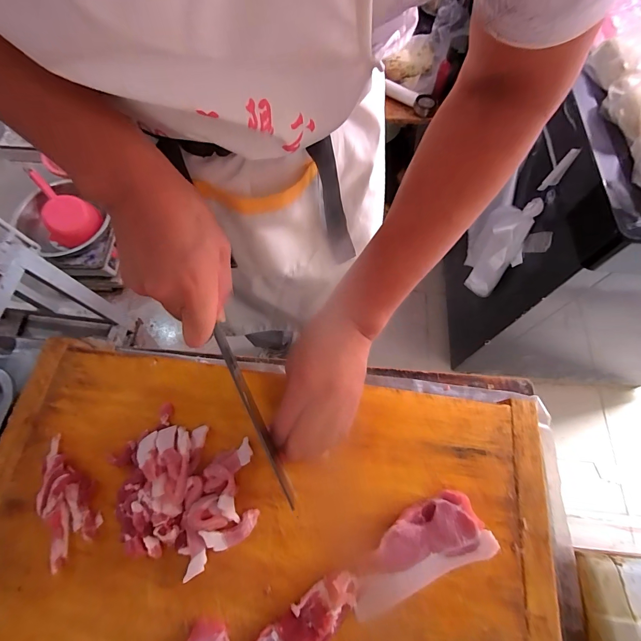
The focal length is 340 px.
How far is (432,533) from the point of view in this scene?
1.031 ft

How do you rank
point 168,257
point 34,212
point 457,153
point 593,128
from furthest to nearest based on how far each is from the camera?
1. point 34,212
2. point 593,128
3. point 457,153
4. point 168,257

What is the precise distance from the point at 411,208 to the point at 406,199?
0.015 m

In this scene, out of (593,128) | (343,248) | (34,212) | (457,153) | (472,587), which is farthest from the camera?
(34,212)

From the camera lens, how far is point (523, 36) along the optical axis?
213mm

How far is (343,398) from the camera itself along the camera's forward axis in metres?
0.316

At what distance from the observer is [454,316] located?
1.240m

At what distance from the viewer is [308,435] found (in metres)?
0.313

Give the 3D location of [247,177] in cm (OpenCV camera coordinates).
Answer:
(-7.5, -14.7, 34.8)

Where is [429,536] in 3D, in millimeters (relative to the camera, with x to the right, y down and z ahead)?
(101, 199, 314)

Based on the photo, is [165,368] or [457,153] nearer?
[457,153]

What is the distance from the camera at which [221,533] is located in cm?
33.2

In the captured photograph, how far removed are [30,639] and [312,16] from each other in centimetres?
52.8

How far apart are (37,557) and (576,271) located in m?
0.824

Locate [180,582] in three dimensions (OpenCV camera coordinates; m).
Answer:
(-0.134, 0.251, 0.326)

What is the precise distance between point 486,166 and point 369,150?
172 millimetres

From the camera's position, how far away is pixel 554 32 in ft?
0.682

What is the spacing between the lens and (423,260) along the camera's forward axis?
323 mm

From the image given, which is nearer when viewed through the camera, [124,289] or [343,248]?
[343,248]

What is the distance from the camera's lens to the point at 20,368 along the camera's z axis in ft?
1.453

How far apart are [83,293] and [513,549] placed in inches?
51.07

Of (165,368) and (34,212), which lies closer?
(165,368)

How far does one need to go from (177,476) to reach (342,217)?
0.363m
